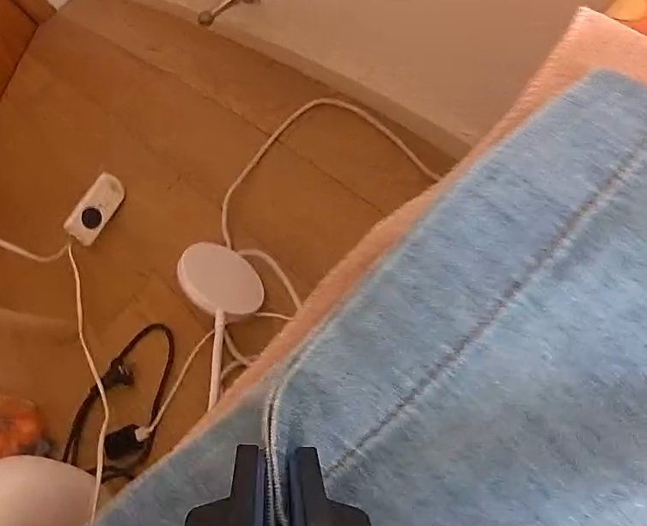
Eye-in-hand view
The straight-line distance between the surface at column 256, row 346 and the surface at column 433, row 267 is 0.436 m.
The surface at column 256, row 346 is at a depth of 0.545 m.
In the comparison between the surface at column 546, row 20 and the surface at column 478, row 126, the closer to the camera is the surface at column 546, row 20.
Looking through the camera, the surface at column 330, row 478 is about 0.122 m away.
Of the surface at column 182, row 397 and the surface at column 433, row 267, the camera is closer to the surface at column 433, row 267.
The camera depth at the surface at column 47, row 226 is 0.741 m.
